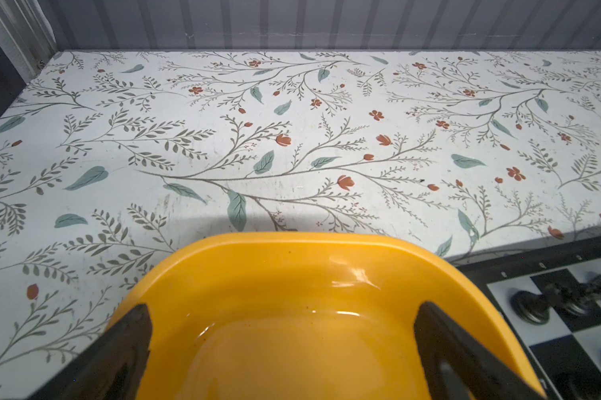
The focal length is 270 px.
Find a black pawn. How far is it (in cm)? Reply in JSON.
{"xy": [528, 305], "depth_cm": 15.7}
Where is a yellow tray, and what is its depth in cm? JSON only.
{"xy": [284, 315], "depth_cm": 16.4}
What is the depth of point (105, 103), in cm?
29.0
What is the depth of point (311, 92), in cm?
33.0
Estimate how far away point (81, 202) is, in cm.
21.1
